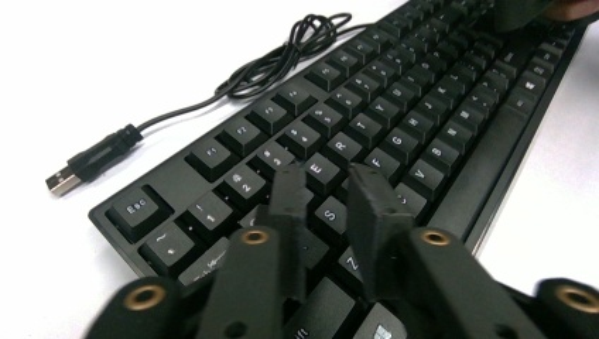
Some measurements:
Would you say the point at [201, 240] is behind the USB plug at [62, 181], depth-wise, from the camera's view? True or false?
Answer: False
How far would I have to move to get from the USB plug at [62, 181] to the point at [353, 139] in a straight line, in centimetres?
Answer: Approx. 14.0 cm
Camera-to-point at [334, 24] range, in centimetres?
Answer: Approx. 24.9 cm
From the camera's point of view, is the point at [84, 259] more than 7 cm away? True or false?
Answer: True
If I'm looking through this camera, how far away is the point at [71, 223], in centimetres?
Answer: Approx. 13.4 cm
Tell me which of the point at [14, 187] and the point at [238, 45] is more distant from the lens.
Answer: The point at [238, 45]
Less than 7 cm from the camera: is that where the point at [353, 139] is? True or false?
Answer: False
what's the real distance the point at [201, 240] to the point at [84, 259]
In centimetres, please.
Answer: Approx. 5.2 cm
